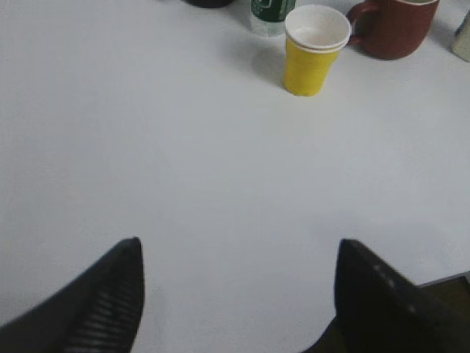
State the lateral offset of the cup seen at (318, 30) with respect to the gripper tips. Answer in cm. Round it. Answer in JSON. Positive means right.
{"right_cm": 10}
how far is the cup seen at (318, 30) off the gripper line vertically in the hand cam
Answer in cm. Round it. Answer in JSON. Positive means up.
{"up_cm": 5}
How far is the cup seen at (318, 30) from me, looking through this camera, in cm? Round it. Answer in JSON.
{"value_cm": 47}
